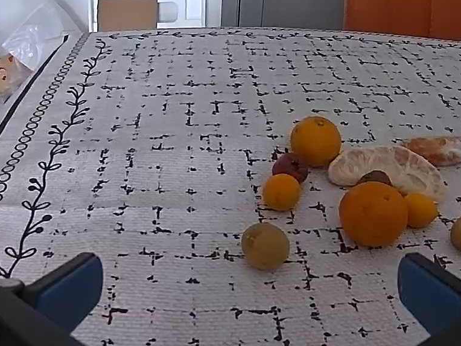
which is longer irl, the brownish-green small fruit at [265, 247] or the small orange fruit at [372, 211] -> small orange fruit
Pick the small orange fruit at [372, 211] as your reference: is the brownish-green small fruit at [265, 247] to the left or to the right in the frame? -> left
